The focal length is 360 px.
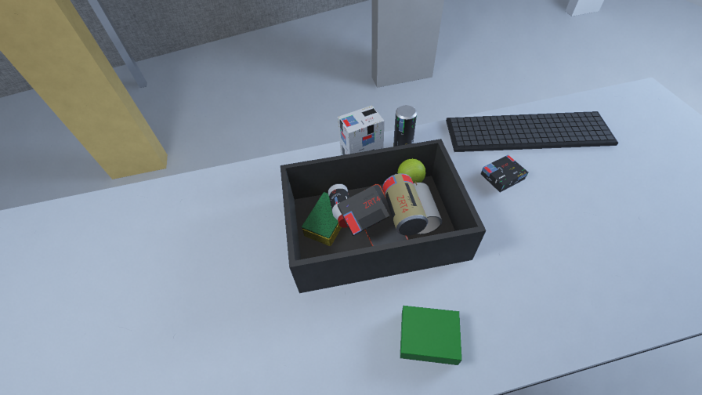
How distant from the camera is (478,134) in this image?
3.303 ft

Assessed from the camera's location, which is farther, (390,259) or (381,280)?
(381,280)

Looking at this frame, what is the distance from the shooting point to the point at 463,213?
76.9cm

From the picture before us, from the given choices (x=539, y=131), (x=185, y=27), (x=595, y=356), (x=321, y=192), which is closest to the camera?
(x=595, y=356)

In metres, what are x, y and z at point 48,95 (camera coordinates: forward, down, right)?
(1.439, -0.404, -1.193)

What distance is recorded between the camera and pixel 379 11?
184.1 cm

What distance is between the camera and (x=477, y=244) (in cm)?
74.0

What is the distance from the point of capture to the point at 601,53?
2317 millimetres

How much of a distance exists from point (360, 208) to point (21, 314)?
2.444 ft

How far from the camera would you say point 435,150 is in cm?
86.6

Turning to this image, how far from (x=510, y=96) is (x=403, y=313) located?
1.812 m

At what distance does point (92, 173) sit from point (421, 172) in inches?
71.64

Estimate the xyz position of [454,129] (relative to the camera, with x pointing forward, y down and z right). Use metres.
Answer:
(1.022, -0.190, 0.289)

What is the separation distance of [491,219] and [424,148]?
0.230 metres

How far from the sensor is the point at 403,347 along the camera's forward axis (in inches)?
25.74

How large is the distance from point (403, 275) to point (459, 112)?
1.493 metres

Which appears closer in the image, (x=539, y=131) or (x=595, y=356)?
(x=595, y=356)

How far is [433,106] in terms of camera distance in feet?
6.813

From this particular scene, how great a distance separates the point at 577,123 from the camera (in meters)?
1.016

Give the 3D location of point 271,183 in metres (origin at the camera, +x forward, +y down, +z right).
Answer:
(0.954, -0.038, -0.208)

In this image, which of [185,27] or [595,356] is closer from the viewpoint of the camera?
[595,356]

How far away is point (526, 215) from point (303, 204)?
532mm

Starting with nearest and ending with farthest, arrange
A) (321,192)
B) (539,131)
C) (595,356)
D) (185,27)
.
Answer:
1. (595,356)
2. (321,192)
3. (539,131)
4. (185,27)
